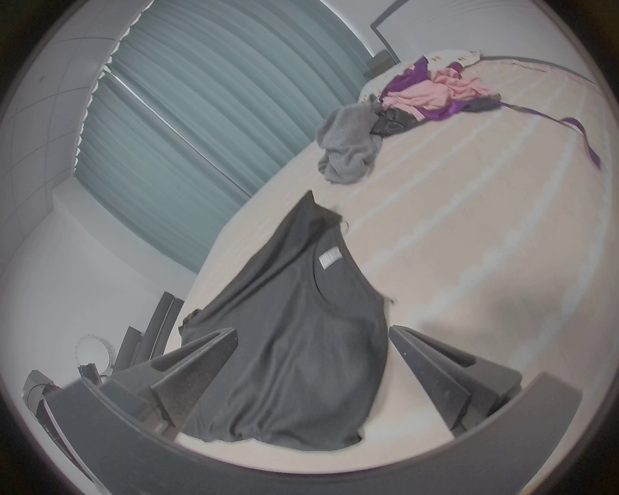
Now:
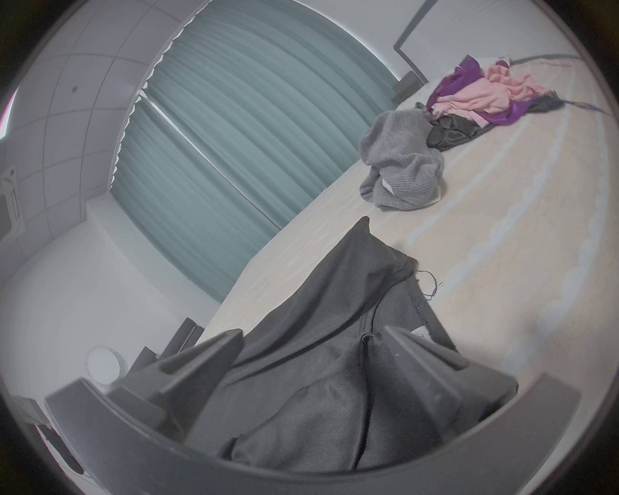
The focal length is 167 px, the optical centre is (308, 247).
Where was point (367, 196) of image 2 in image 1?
[322, 170]
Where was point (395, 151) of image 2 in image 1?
[337, 143]
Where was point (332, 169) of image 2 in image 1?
[301, 139]
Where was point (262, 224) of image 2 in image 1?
[233, 193]
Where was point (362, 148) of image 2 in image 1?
[318, 135]
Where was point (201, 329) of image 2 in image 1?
[180, 301]
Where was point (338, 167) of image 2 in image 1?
[307, 136]
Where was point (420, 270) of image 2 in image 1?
[342, 221]
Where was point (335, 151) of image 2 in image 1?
[304, 121]
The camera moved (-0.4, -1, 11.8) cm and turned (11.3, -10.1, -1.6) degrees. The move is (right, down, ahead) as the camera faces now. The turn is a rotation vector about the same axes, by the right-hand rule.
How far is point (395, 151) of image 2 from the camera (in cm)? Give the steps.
Match in image 1: (337, 143)
Lens distortion: too large to triangulate
Estimated depth ≈ 19.9 cm
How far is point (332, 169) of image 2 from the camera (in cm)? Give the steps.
Match in image 1: (301, 139)
Lens distortion: too large to triangulate
Estimated depth ≈ 132.8 cm
